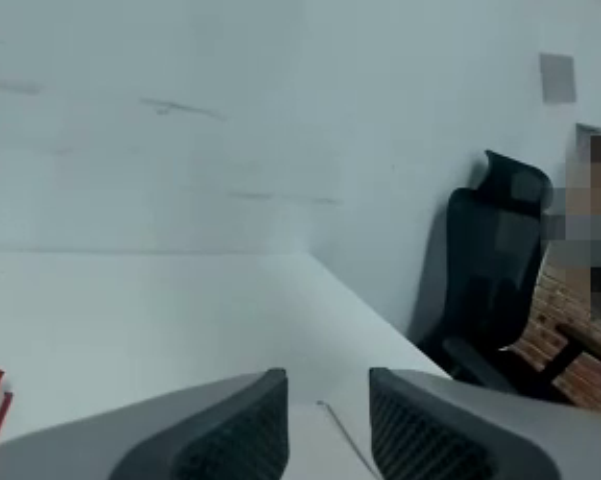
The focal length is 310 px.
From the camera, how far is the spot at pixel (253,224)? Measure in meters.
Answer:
Roughly 0.68 m from the viewpoint.
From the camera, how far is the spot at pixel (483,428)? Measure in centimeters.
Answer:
It's about 6 cm away.
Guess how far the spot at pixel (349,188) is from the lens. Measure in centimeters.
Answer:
76 cm from the camera.
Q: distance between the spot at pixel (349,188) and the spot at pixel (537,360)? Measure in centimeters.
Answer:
Estimated: 136 cm.
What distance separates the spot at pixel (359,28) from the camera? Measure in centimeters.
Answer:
Somewhere near 60 cm.
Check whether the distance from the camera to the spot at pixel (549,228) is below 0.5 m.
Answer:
No
